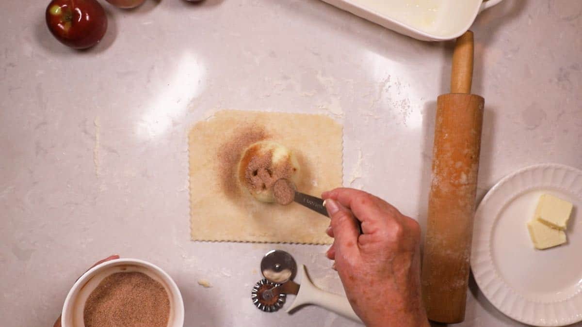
Q: Give me the depth of the peeled apple on dough at x=266, y=168.
A: I'd estimate 65.6 cm.
Q: Camera distance of the pastry wheel cutter?
A: The pastry wheel cutter sits about 67.4 cm away.
Q: What's the spatial distance between the metal measuring spoon at x=293, y=194 and the dough scrap at x=235, y=200?
A: Around 8.1 cm, point to point.
